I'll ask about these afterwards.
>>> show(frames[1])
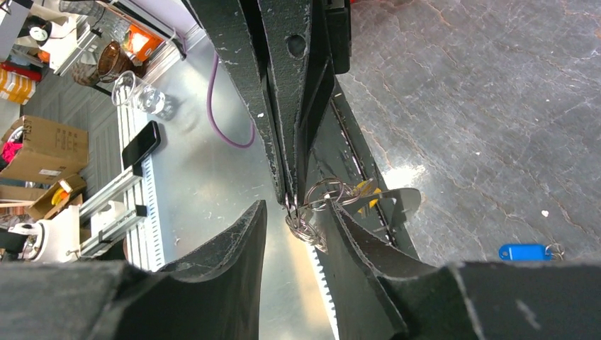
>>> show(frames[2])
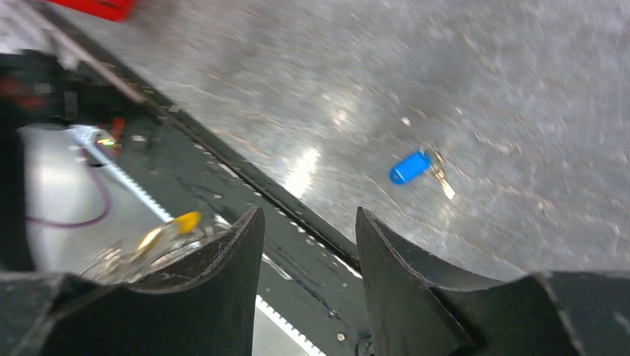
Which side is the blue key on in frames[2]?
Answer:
Right
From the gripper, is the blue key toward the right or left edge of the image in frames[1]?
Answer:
Right
